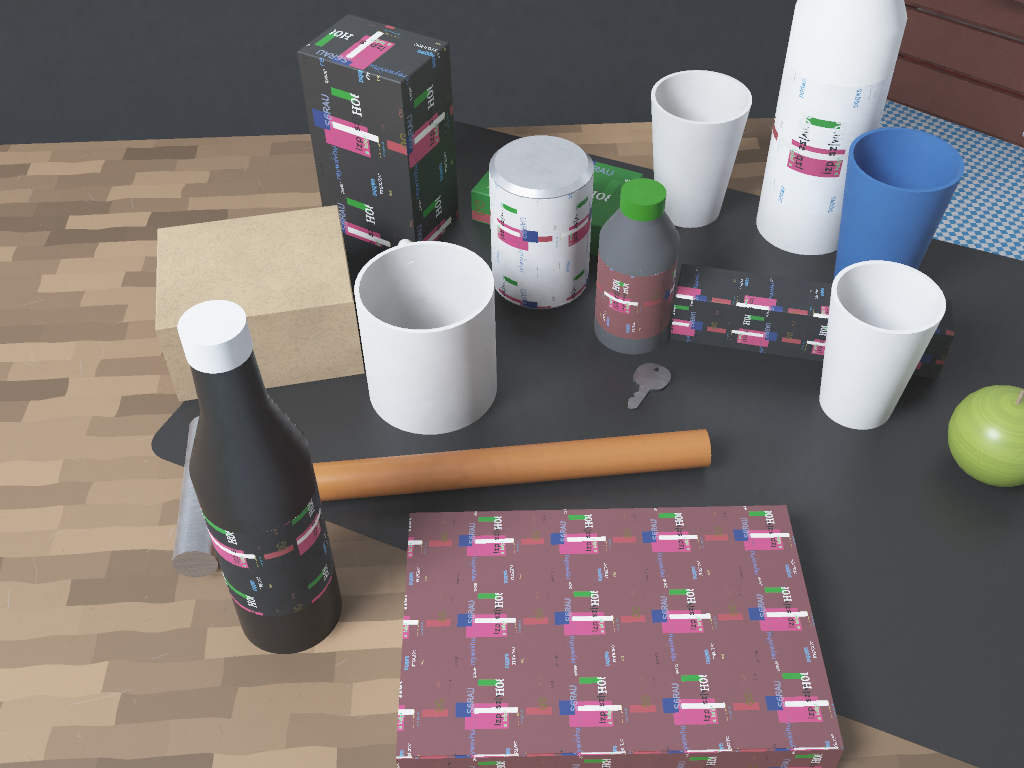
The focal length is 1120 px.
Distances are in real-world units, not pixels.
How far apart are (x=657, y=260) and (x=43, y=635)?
17.55 inches

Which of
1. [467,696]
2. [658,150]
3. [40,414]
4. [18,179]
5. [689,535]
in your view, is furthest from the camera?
[18,179]

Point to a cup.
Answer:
(891, 209)

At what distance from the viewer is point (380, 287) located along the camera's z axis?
75.6 cm

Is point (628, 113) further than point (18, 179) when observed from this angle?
Yes

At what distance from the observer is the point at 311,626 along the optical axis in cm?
63.0

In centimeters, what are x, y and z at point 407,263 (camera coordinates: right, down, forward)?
(-7.1, -8.2, 75.7)

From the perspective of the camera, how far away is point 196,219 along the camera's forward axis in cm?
92.4

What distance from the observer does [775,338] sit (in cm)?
79.4

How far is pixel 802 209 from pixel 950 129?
1.400 meters

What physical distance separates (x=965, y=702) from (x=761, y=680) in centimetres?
11.9

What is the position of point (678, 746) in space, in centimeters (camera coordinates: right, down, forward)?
(8.5, 18.6, 57.2)

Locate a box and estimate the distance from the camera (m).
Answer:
(272,290), 0.754 m

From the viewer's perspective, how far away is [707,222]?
0.910m

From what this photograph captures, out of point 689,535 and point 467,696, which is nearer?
point 467,696

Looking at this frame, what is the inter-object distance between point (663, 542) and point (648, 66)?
0.665m

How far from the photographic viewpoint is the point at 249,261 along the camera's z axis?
30.55 inches

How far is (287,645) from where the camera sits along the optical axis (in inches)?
24.97

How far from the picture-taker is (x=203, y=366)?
0.495m
